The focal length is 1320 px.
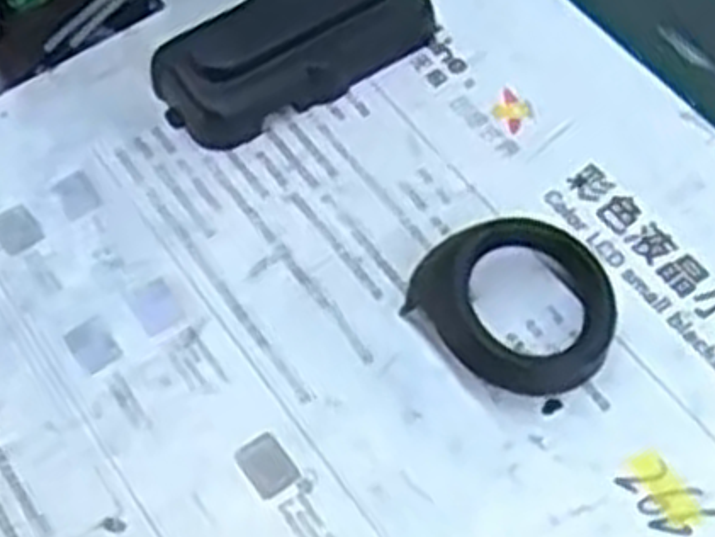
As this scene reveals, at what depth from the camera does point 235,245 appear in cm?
46.7

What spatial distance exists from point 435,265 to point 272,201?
0.07 m

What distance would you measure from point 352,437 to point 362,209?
0.289ft

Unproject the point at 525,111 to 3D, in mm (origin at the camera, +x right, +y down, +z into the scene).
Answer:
(63, -59, 490)

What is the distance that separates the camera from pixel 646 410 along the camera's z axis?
421mm

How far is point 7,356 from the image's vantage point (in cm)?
45.1

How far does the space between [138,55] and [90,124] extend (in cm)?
3.8

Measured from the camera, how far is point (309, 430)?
1.405ft

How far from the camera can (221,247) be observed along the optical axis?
0.47m

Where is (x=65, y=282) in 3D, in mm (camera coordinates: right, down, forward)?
(-103, 5, 460)

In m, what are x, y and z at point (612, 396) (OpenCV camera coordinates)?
(0.081, 0.041, 0.425)

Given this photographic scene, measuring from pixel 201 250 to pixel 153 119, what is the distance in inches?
2.55

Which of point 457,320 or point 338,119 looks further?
point 338,119

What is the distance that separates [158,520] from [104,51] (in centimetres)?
20.0

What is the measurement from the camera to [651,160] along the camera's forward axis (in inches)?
18.66

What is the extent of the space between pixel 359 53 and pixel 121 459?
178mm

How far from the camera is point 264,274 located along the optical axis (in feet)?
1.51

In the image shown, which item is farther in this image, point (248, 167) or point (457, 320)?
point (248, 167)

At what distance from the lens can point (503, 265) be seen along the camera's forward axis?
447 millimetres

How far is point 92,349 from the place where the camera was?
450mm

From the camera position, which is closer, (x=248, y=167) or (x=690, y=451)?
(x=690, y=451)
